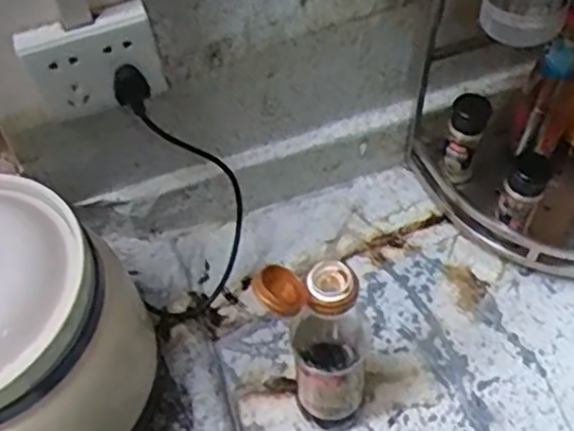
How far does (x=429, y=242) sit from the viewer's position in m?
0.787

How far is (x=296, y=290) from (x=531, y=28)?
1.054 ft

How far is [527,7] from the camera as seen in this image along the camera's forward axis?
0.610 m

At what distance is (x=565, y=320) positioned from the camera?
28.57 inches

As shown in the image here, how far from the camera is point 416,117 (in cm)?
78.1

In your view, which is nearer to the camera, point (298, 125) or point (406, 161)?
point (298, 125)

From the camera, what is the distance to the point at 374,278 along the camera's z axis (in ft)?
2.501

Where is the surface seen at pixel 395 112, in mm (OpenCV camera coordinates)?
(119, -114, 789)

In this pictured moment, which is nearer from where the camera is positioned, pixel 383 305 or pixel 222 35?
pixel 222 35

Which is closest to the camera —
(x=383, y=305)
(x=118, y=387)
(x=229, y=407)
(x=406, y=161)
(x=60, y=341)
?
(x=60, y=341)

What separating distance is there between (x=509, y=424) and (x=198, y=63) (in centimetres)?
44.3

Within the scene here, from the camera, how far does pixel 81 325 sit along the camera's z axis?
1.735 ft

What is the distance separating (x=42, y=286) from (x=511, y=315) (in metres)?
0.462

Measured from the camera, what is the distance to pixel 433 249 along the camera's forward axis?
0.782 m

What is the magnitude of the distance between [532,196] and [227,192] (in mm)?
318

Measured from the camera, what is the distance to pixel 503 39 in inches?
25.18

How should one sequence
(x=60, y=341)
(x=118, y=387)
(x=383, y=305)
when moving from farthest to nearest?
1. (x=383, y=305)
2. (x=118, y=387)
3. (x=60, y=341)

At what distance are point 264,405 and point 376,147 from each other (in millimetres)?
312

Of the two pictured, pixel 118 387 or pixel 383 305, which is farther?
pixel 383 305

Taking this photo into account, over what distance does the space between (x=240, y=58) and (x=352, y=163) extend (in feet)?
0.691

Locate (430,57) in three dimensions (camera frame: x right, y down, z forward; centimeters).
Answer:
(14.4, -15.8, 71.8)

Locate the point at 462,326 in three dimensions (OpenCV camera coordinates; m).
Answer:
(0.178, 0.113, 0.728)

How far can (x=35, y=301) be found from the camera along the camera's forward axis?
1.704ft
